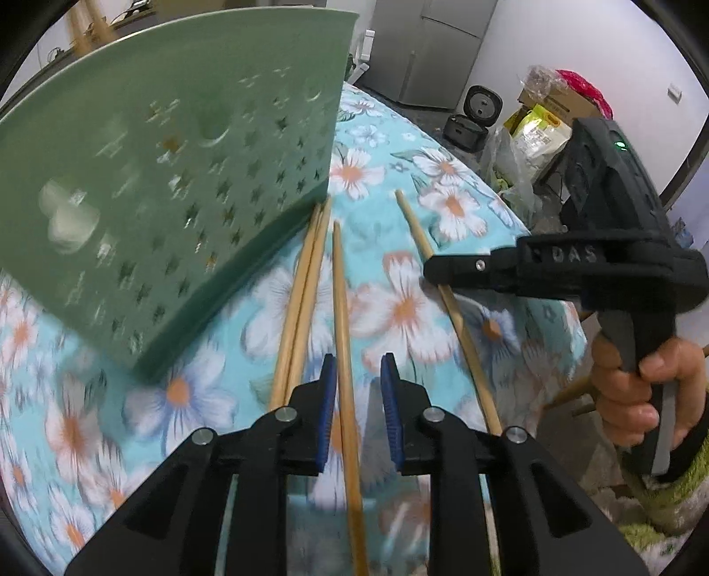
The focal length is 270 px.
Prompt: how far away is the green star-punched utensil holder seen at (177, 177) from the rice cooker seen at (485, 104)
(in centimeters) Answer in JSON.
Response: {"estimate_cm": 186.2}

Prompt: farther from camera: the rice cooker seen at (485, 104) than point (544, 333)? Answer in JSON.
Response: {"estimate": true}

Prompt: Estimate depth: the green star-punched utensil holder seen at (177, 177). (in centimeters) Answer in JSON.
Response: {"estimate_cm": 7.7}

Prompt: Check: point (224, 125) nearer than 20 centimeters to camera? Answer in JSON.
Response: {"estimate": true}

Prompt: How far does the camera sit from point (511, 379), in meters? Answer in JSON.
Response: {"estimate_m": 0.155}

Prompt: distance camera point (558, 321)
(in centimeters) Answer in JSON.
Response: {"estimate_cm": 19.2}

